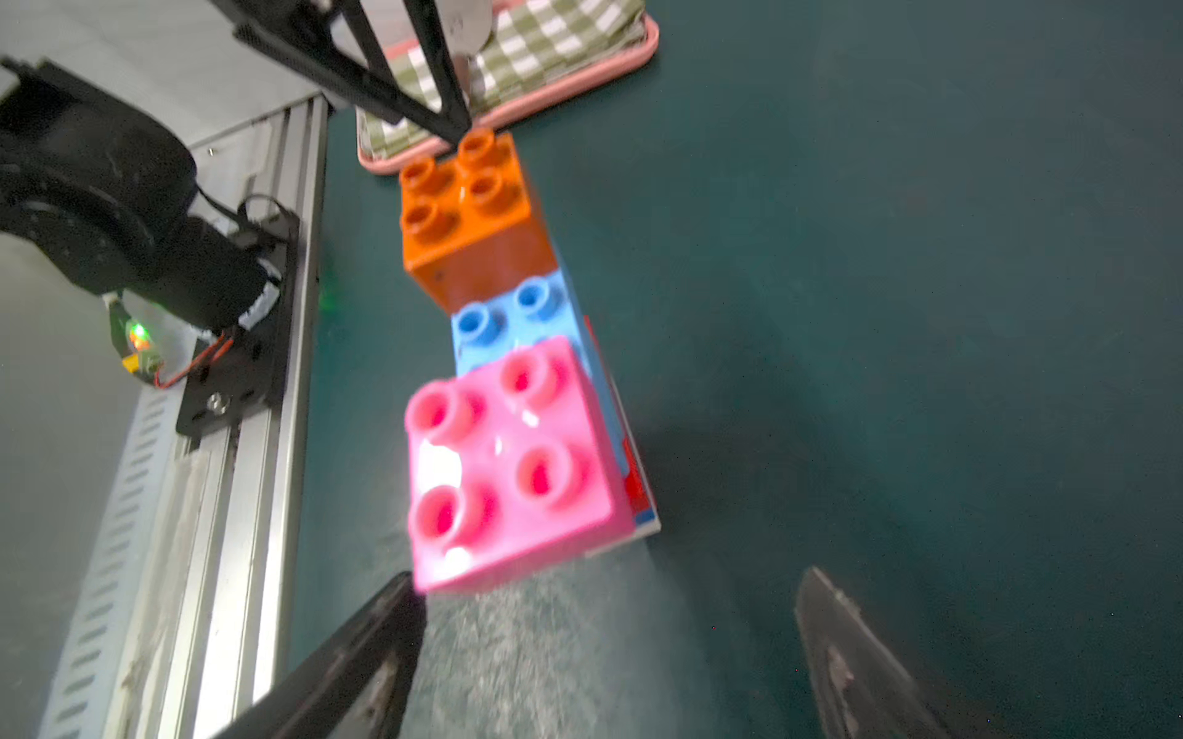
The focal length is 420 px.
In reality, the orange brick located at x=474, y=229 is 3.4 centimetres wide.
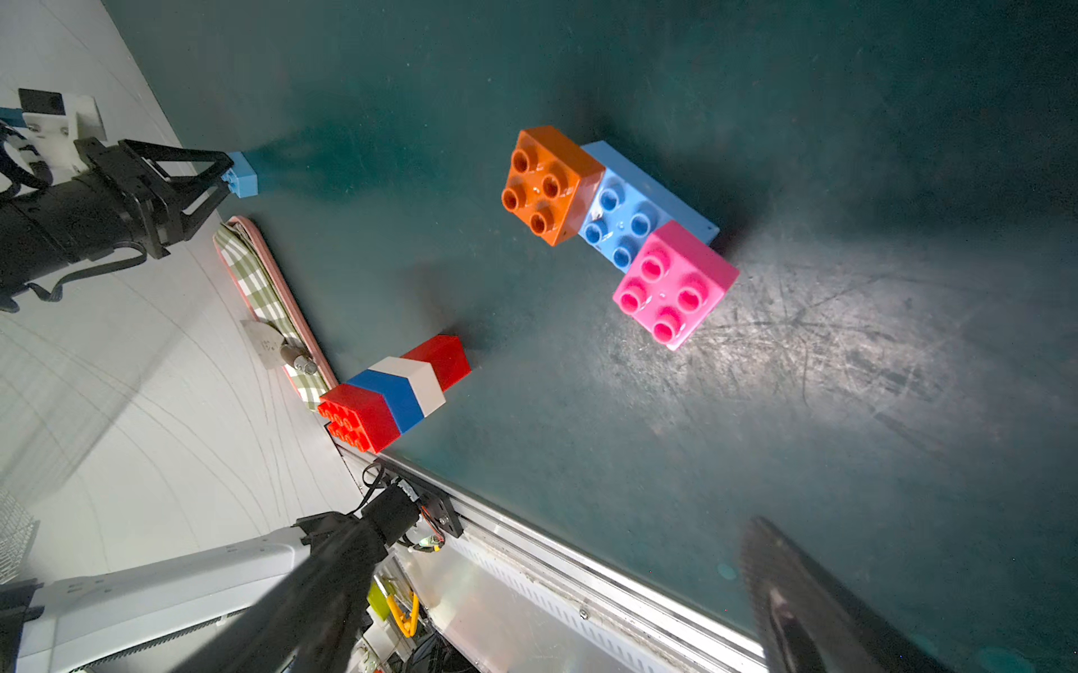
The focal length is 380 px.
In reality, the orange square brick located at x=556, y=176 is 3.5 centimetres wide.
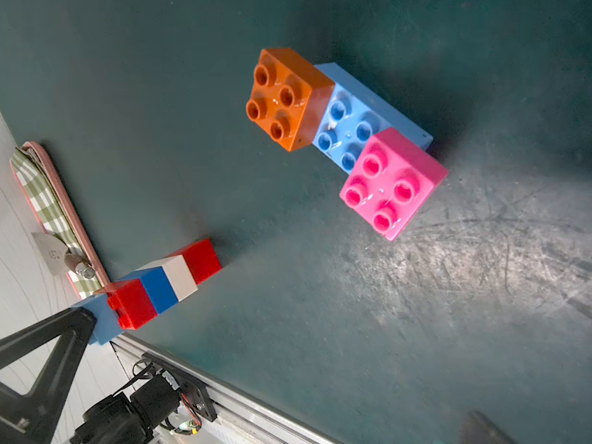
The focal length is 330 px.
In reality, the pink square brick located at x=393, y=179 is 3.0 centimetres wide.
